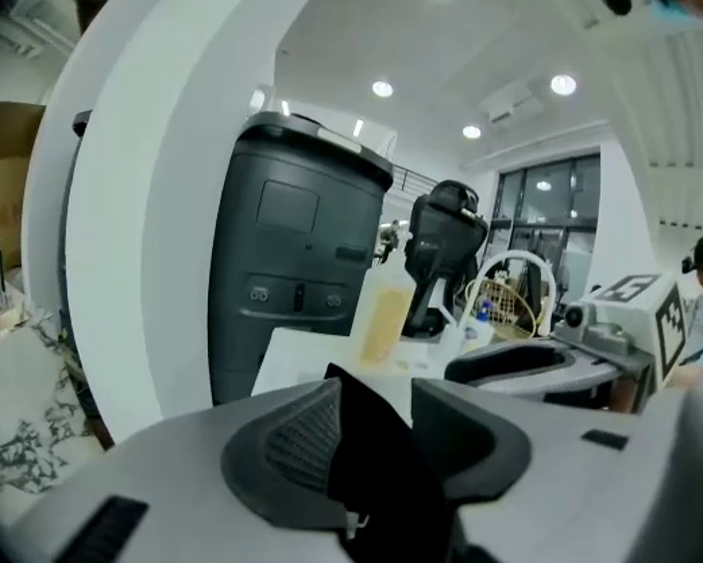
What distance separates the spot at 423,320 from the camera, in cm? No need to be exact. 102cm
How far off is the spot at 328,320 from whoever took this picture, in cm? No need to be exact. 68cm
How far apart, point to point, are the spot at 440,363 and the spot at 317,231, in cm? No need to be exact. 51cm
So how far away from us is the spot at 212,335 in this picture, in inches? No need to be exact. 21in
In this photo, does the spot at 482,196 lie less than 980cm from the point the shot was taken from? yes
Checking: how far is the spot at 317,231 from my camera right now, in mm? 590mm
